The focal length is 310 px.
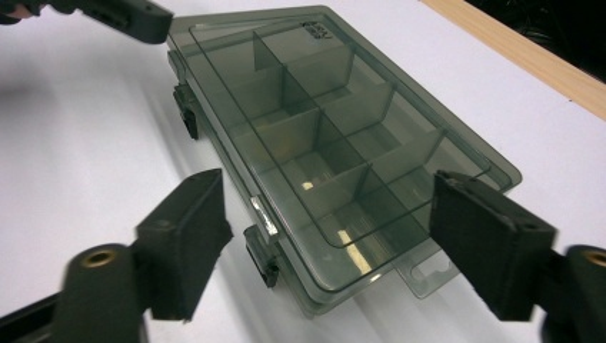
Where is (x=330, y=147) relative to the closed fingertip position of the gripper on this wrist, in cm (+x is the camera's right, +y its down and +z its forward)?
(0.9, -2.1, 8.7)

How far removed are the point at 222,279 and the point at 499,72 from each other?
1.012 ft

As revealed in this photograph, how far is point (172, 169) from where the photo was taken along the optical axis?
209 millimetres

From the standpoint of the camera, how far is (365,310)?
6.43 inches

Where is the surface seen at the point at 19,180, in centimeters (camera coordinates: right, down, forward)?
(-18.0, 0.6, 19.6)

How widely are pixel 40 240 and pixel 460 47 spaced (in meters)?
0.38

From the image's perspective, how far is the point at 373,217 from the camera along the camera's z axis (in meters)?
0.18

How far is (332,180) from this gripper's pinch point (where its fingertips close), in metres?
0.05

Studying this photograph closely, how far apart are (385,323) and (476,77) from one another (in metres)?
0.24

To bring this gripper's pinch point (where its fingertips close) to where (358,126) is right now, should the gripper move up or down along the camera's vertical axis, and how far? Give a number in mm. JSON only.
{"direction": "up", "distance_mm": 40}

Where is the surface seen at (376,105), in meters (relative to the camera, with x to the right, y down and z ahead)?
(0.053, -0.047, 0.223)

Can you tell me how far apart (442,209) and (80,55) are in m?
0.32

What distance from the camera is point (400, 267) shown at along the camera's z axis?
0.14m

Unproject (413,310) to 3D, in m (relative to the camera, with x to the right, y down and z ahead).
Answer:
(0.059, 0.075, 0.165)

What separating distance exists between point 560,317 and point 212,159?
19.5 cm

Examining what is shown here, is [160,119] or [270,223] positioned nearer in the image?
[270,223]

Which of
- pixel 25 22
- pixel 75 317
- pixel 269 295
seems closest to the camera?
pixel 75 317

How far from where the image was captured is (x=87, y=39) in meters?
0.29

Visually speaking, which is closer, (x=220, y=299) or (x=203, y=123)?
(x=220, y=299)

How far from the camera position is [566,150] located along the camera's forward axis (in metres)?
0.24

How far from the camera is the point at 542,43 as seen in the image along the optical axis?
144.6 cm

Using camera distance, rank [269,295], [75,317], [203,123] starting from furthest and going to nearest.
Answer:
[203,123] > [269,295] > [75,317]

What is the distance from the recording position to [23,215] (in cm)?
18.4

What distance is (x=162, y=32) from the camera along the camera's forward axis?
6.76 inches

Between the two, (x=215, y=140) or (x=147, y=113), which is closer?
(x=215, y=140)

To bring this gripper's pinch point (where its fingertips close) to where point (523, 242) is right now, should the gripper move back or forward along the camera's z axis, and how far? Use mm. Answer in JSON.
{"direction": "back", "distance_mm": 45}
